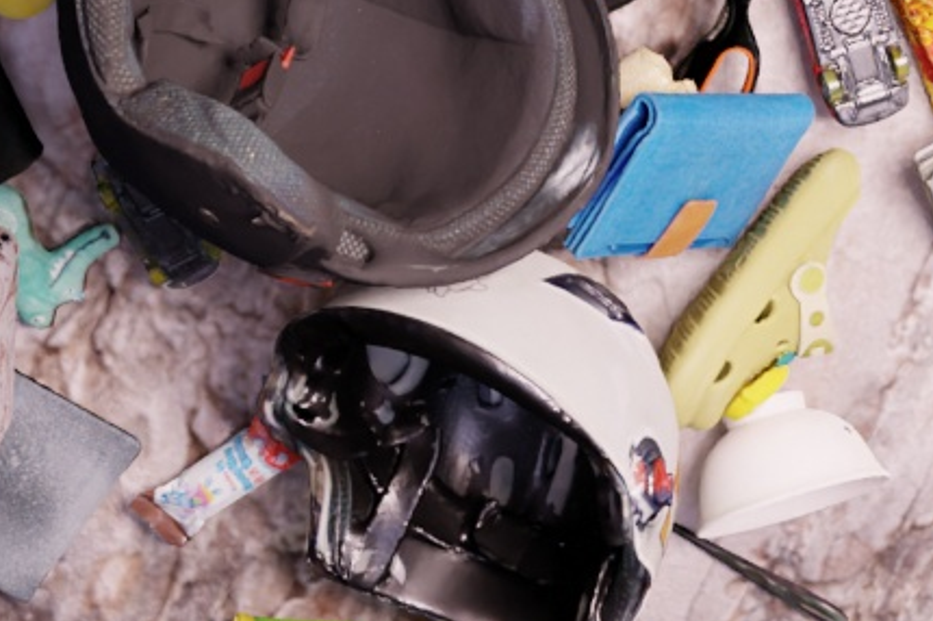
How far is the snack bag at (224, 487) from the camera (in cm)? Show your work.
Opposite edges: (151, 529), (279, 436)
Physical size ≈ 9.0 cm
Apparent size = √((279 − 151)² + (529 − 436)²) = 158 px
Focal length ≈ 1990 px
Distance = focal length × physical size ÷ apparent size = 1990 × 9.0 ÷ 158 = 113.4 cm
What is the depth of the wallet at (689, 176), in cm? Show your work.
Opposite edges: (563, 246), (812, 102)
Physical size ≈ 15.5 cm
Apparent size = √((812 − 563)² + (246 − 102)²) = 288 px
Distance = focal length × physical size ÷ apparent size = 1990 × 15.5 ÷ 288 = 107.1 cm
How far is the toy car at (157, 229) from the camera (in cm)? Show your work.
Opposite edges: (91, 169), (216, 268)
Physical size ≈ 8.6 cm
Apparent size = √((216 − 91)² + (268 − 169)²) = 159 px
Distance = focal length × physical size ÷ apparent size = 1990 × 8.6 ÷ 159 = 107.6 cm
